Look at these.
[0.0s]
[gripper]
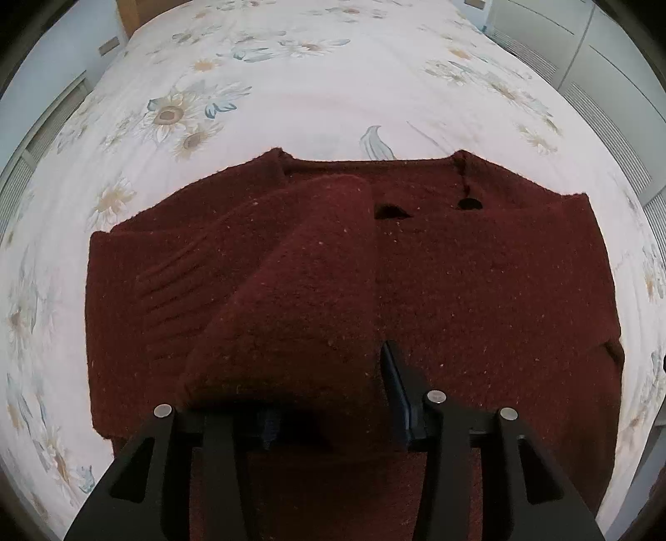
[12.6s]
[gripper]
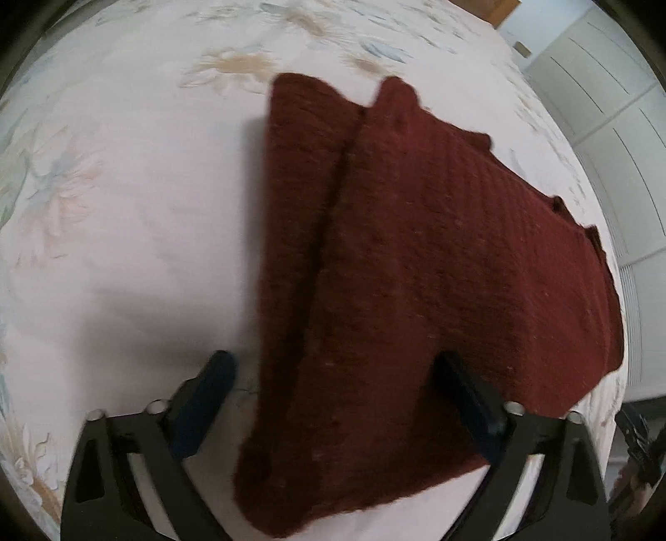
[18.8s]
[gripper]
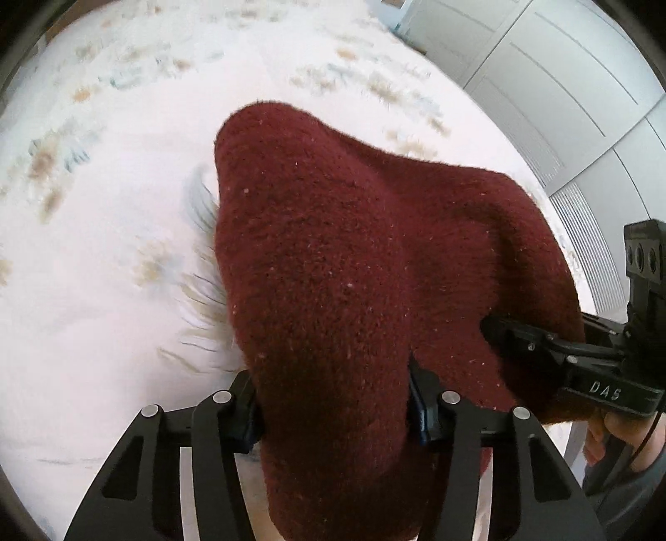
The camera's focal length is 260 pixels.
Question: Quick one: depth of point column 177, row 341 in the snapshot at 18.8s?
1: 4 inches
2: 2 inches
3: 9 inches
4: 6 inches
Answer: 4

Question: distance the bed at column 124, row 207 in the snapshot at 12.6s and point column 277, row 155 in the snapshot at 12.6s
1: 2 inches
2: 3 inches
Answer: 2

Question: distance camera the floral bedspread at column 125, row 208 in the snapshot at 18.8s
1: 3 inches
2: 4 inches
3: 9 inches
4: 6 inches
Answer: 4

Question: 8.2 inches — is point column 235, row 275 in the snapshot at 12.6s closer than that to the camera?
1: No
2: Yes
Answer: 2

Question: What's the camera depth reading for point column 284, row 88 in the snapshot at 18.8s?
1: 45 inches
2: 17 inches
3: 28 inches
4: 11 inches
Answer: 4

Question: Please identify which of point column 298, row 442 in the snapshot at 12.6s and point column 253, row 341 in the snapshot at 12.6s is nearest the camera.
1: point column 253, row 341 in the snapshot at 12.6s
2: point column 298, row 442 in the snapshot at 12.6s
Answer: 2

